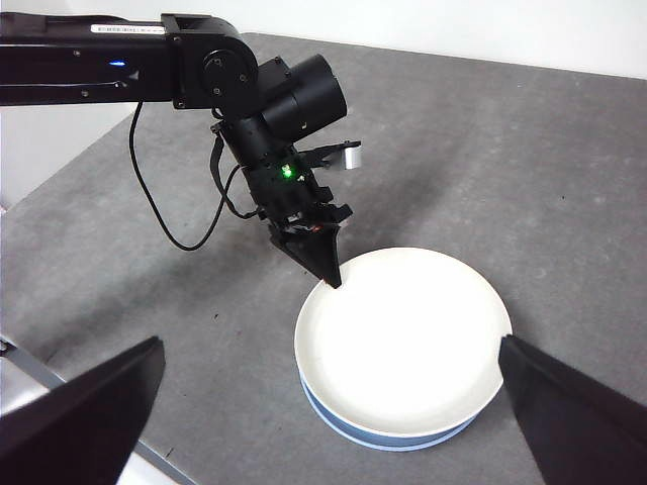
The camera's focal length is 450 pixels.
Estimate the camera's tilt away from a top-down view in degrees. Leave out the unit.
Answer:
41
